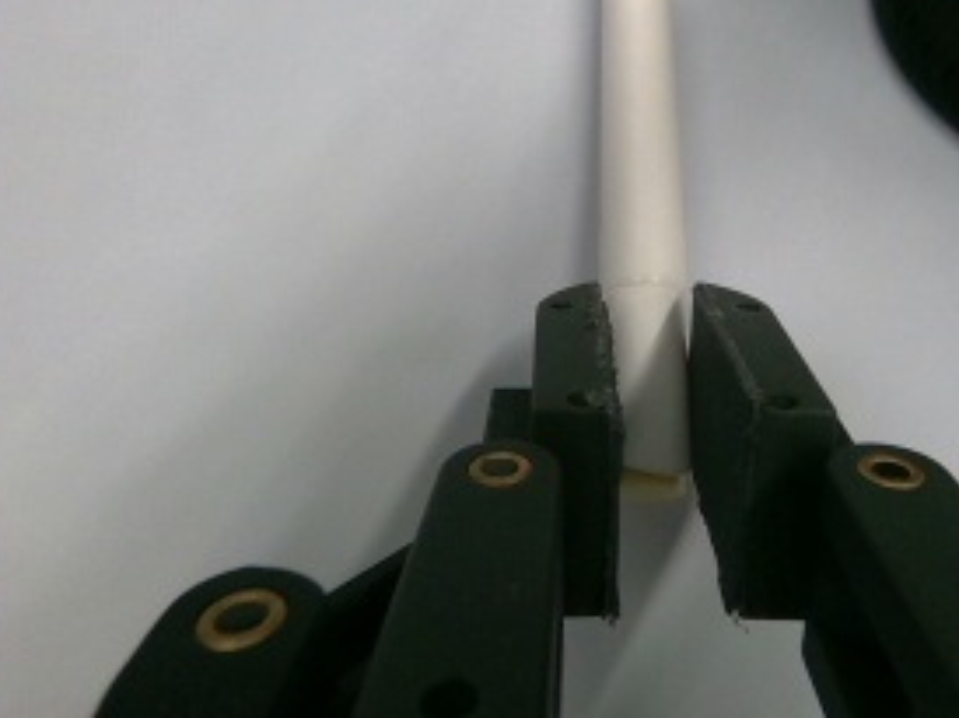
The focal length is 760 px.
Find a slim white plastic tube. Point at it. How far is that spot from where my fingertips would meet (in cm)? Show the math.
Where the fingertips would meet: pixel (645, 348), depth ≈ 11.4 cm
Slim white plastic tube: pixel (645, 274), depth ≈ 10.1 cm
Ahead = object depth - fingertip depth = 10.1 - 11.4 = -1.3 cm
Right of the fingertips ≈ -0.1 cm
Down from the fingertips ≈ -1.1 cm
Straight-line distance = √(ahead² + right² + down²) = √((-1.3)² + (-0.1)² + (-1.1)²) = 1.7 cm
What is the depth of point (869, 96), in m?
0.14
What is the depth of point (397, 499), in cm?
11.2
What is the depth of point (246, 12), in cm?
14.1
